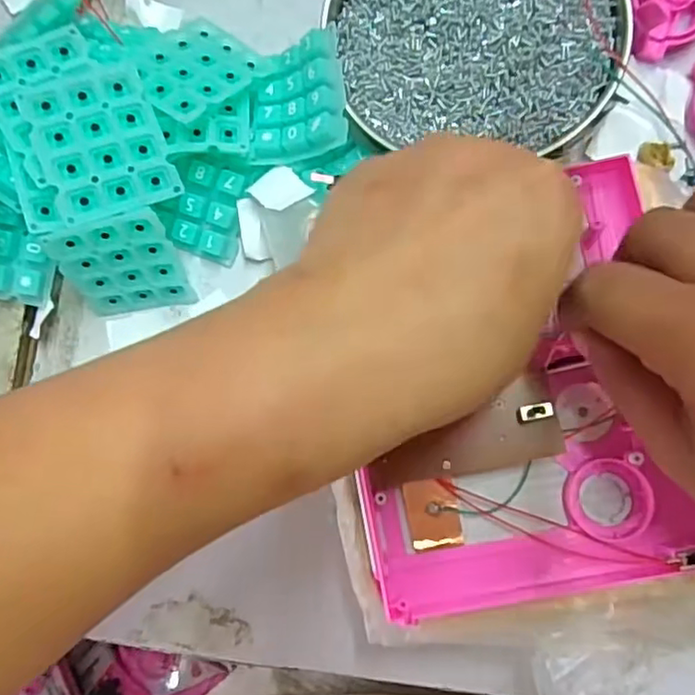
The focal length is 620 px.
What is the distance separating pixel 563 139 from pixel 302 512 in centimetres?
20.4

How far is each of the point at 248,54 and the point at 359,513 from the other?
0.215 m

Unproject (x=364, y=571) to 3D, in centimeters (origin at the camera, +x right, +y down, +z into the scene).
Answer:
(0.7, 8.7, 24.2)

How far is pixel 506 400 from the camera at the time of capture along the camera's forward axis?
0.806 ft

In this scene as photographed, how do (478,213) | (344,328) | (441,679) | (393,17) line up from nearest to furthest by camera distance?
1. (344,328)
2. (478,213)
3. (441,679)
4. (393,17)

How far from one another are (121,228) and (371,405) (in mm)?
170

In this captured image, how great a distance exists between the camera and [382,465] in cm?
24.4

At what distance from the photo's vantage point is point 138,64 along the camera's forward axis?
0.905 ft

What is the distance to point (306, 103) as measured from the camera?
0.282 meters

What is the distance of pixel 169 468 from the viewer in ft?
0.435

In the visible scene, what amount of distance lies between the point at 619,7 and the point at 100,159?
241 mm

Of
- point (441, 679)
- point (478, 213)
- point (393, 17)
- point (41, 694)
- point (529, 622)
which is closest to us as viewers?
point (478, 213)

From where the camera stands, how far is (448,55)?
0.301 meters

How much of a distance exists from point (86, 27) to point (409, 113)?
16.6cm

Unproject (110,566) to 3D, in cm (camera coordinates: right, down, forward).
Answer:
(-5.1, 4.7, 13.2)

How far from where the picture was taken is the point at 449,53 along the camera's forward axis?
0.987ft

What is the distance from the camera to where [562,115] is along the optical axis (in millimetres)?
279

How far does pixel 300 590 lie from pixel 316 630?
0.019 m

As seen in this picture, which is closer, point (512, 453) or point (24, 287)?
point (512, 453)

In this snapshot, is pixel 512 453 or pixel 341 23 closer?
pixel 512 453

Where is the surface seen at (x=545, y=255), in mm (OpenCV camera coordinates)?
(54, -25, 170)

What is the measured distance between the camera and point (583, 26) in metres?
0.285

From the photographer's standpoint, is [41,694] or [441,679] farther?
[41,694]
